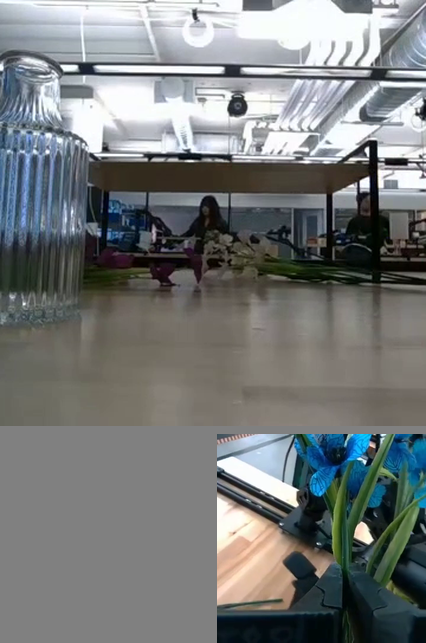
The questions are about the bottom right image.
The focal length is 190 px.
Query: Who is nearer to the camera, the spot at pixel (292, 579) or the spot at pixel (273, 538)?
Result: spot at pixel (292, 579)
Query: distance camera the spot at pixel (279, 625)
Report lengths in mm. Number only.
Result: 34
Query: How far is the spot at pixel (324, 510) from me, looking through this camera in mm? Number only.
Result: 430
